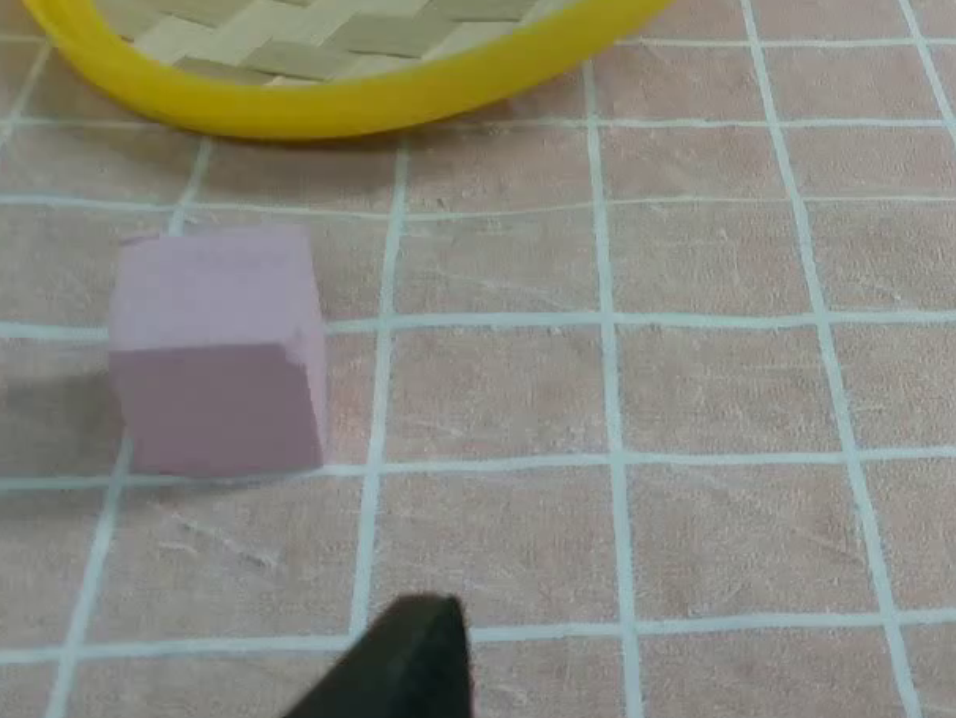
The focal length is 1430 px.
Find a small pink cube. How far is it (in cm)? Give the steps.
Location: (215, 325)
Opposite edges: (211, 229), (224, 475)
Apparent size = √((224 - 211)² + (475 - 229)²) = 246 px
True size ≈ 4.8 cm
Distance = focal length · true size / apparent size = 1430 · 4.8 / 246 = 27.9 cm
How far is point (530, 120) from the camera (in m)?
0.372
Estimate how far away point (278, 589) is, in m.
0.260
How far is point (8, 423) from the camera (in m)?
0.286
